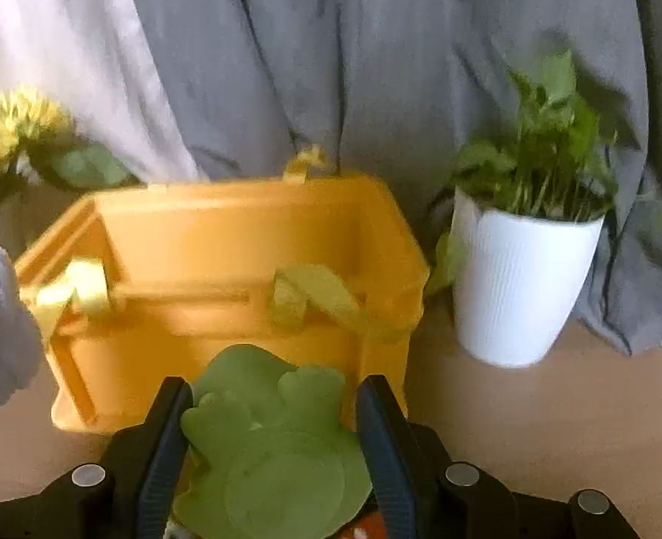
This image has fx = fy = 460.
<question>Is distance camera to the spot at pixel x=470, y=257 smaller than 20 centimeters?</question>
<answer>No.</answer>
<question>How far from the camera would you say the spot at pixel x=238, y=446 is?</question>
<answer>10.2 centimeters.</answer>
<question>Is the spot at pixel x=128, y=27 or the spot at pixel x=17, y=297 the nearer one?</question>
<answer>The spot at pixel x=17, y=297.</answer>
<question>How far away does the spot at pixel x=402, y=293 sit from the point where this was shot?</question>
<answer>26.4 centimeters.</answer>
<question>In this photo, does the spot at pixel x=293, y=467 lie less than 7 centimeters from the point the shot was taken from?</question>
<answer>No.</answer>
